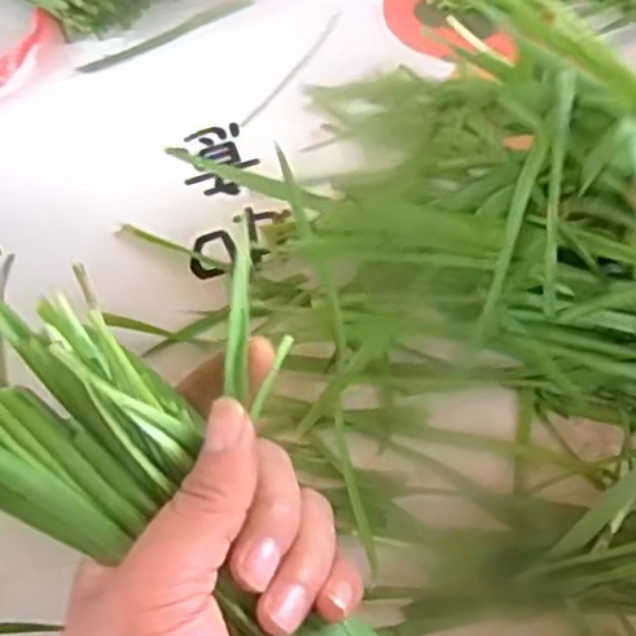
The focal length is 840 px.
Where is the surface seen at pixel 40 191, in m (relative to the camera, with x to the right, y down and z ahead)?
(-0.135, -0.061, 0.440)

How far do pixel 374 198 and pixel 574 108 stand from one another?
76 mm

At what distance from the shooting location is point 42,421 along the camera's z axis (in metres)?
0.228

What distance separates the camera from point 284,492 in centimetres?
24.0

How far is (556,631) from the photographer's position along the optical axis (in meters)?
0.273

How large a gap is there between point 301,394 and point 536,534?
11.0 centimetres

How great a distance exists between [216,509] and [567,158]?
0.164 metres

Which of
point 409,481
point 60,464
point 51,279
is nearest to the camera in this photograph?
point 60,464

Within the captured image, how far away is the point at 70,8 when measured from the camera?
0.499m

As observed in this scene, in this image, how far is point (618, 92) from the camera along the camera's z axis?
11.18 inches

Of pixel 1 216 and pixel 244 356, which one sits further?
pixel 1 216

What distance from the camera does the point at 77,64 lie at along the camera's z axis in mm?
499

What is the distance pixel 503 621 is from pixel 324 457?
92 millimetres

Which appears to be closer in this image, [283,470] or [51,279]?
[283,470]

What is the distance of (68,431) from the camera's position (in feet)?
0.752

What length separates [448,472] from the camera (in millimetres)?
316

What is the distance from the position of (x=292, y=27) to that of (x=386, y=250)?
8.95 inches

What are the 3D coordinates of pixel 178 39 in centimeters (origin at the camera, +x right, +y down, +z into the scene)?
(-7.7, -15.6, 50.5)

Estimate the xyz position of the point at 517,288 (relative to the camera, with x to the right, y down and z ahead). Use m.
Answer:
(0.073, -0.011, 0.304)

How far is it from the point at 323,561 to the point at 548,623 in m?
0.095

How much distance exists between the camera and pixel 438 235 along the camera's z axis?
0.309m

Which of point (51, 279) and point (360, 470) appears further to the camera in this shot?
point (51, 279)

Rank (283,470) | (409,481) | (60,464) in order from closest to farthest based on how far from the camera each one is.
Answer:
(60,464) → (283,470) → (409,481)
